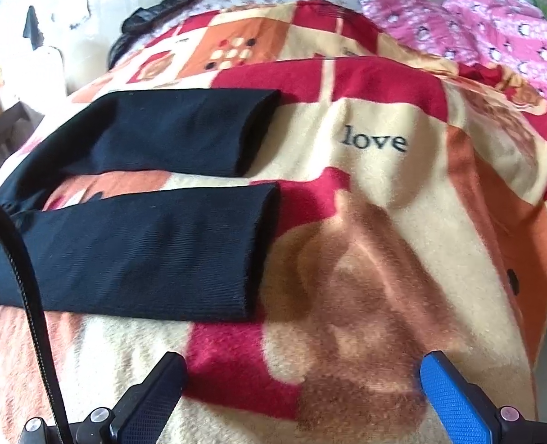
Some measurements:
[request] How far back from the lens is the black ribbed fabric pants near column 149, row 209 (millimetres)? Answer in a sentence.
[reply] Relative to the camera, the black ribbed fabric pants near column 149, row 209 sits at a depth of 181 mm.
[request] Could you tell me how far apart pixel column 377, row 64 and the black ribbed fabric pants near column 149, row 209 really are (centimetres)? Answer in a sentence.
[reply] The distance separating pixel column 377, row 64 and the black ribbed fabric pants near column 149, row 209 is roughly 27.9 cm.
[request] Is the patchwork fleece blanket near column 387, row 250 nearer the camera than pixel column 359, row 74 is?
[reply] yes
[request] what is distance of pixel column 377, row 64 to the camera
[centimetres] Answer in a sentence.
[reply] The range from the camera to pixel column 377, row 64 is 26.7 cm.
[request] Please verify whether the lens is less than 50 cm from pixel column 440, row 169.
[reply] yes
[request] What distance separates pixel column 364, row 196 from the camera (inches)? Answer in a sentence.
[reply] The depth of pixel column 364, row 196 is 7.0 in.
